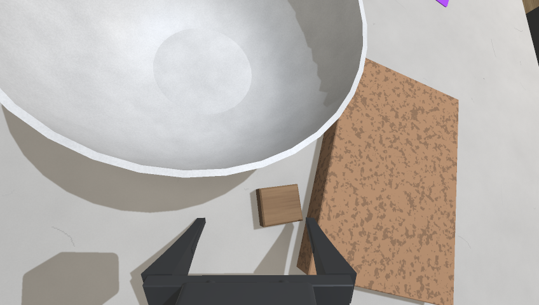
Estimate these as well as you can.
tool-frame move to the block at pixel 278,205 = 1.7cm to the right, 0.7cm up and 0.7cm forward
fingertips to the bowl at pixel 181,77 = 12.5cm
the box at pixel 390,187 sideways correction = 11.0cm to the right
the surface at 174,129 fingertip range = 8.8cm
